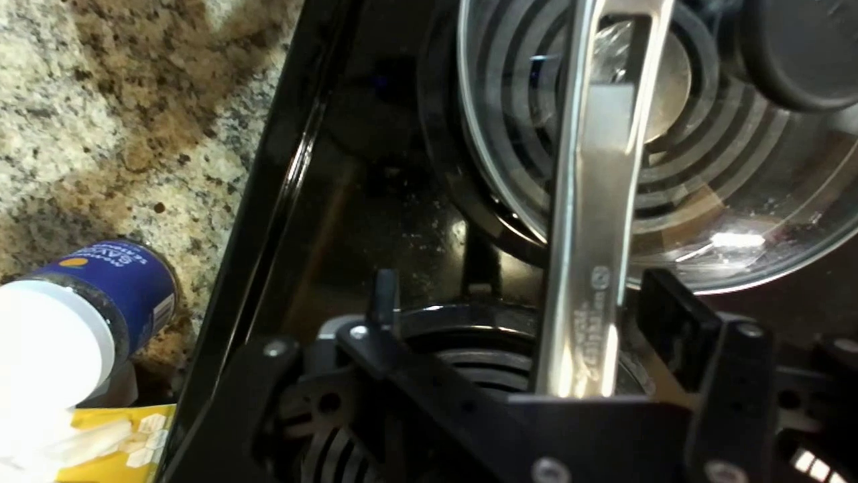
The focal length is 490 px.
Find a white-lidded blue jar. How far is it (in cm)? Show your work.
Pixel: (84, 310)
Endpoints: (54, 261), (108, 376)
Size in the image = sqrt((108 - 54)**2 + (376 - 261)**2) = 127 px
Actual size ~ 6.6 cm
Distance = focal length * actual size / size in the image = 490 * 6.6 / 127 = 25.5 cm
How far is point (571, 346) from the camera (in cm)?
13.9
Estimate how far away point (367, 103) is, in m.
0.227
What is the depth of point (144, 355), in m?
0.327
